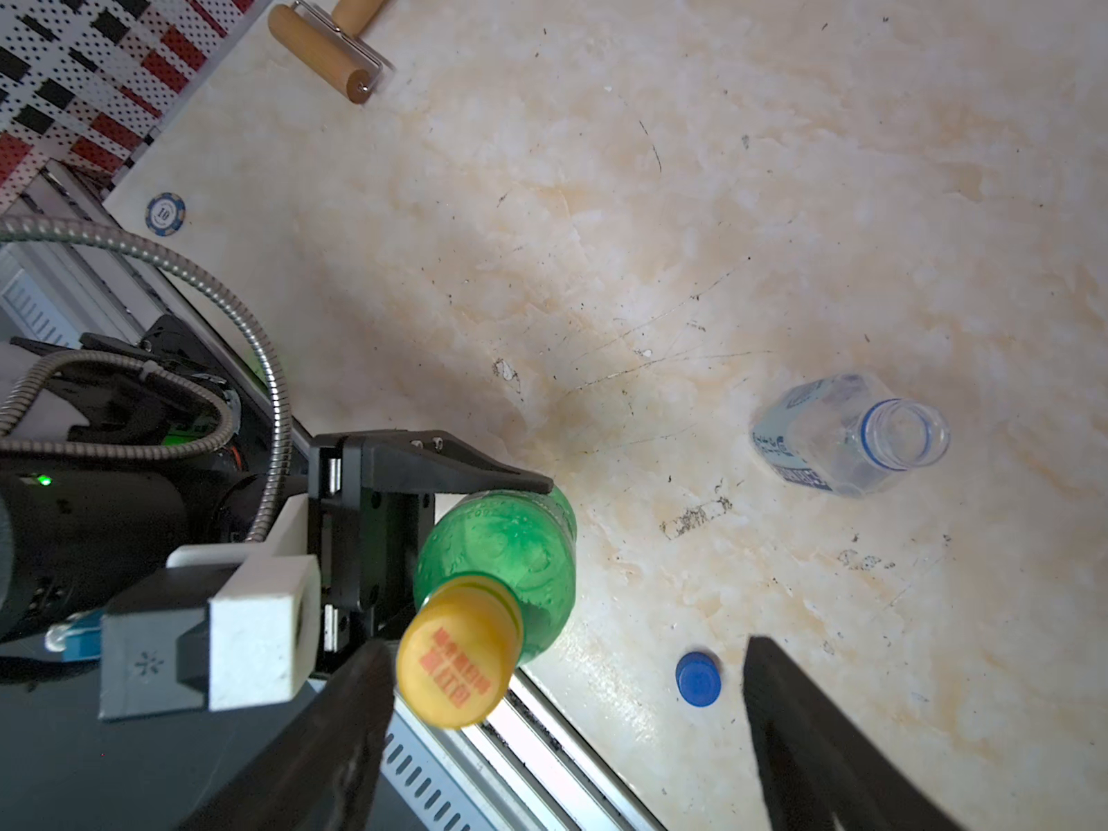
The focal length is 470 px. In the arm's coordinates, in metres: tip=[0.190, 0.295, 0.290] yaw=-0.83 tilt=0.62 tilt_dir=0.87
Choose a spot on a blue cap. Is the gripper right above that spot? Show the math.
Blue cap: pixel (697, 670)
Spot straight below the gripper: (604, 533)
Gap right in the picture ≈ 0.068 m
Gap up in the picture ≈ -0.092 m
Picture right, in the arm's axes = (cos(yaw), sin(yaw)) = (cos(-0.83), sin(-0.83)) = (0.675, -0.738)
Picture up, in the arm's axes = (-sin(yaw), cos(yaw)) = (0.738, 0.675)
Move = gap right × picture right + gap up × picture up = 0.068 × (0.675, -0.738) + (-0.092) × (0.738, 0.675) = (-0.022, -0.112) m
Goal = tip + move = (0.190, 0.295) + (-0.022, -0.112) = (0.168, 0.183) m
Length of the move = √((-0.022)² + (-0.112)²) = 0.114 m
Lined up (within 0.02 m)? 0.114 ≥ 0.02, so no
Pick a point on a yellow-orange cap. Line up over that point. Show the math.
Yellow-orange cap: pixel (447, 673)
Spot straight below the gripper: (604, 533)
Gap right in the picture ≈ -0.032 m
Gap up in the picture ≈ -0.006 m
Picture right, in the arm's axes = (cos(yaw), sin(yaw)) = (cos(-0.83), sin(-0.83)) = (0.675, -0.738)
Picture up, in the arm's axes = (-sin(yaw), cos(yaw)) = (0.738, 0.675)
Move = gap right × picture right + gap up × picture up = -0.032 × (0.675, -0.738) + (-0.006) × (0.738, 0.675) = (-0.026, 0.020) m
Goal = tip + move = (0.190, 0.295) + (-0.026, 0.020) = (0.164, 0.315) m
Length of the move = √((-0.026)² + 0.020²) = 0.033 m
Lined up before the move (within 0.02 m)? 0.033 ≥ 0.02, so no
